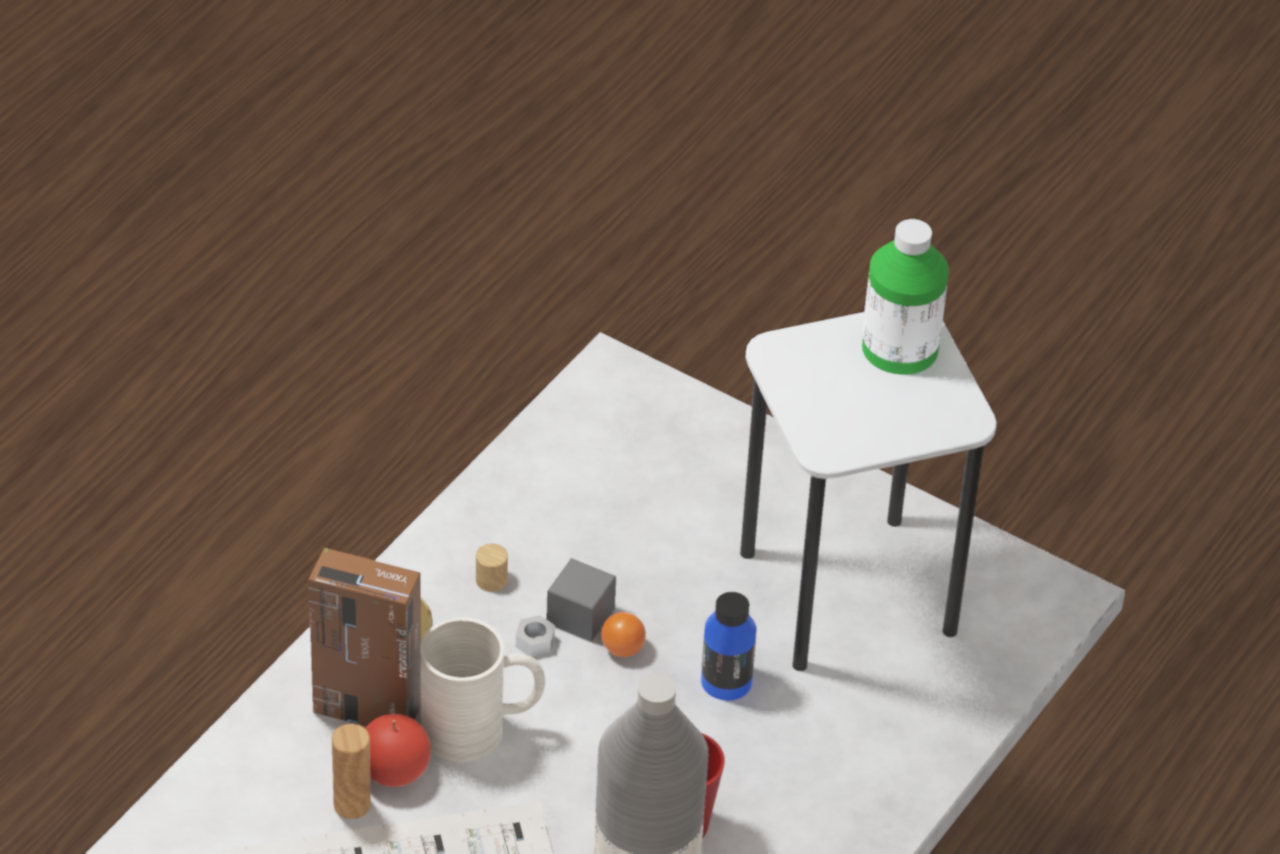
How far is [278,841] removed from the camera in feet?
11.07

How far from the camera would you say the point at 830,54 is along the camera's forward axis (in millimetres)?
5104

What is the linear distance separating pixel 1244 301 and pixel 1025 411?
0.34 meters

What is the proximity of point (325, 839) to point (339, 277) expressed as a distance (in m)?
1.50

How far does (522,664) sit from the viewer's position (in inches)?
134.11

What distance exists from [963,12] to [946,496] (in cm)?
87.5

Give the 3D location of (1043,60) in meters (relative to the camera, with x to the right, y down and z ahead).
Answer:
(0.520, -0.472, 5.111)

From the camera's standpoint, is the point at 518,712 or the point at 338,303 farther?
the point at 338,303

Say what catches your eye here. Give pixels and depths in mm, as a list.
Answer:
- box (364, 638): 3383 mm
- ball (623, 634): 3507 mm

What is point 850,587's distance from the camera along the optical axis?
11.822 ft

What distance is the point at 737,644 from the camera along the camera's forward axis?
135.92 inches

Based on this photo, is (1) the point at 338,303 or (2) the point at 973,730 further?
(1) the point at 338,303

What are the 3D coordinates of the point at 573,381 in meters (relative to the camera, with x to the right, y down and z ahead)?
(-0.063, -0.043, 3.776)

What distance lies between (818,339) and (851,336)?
1.15 inches

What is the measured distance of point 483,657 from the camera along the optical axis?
3.44m

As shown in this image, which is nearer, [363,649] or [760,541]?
[363,649]

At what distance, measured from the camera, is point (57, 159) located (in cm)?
490.8

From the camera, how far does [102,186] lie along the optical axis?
4.88 meters
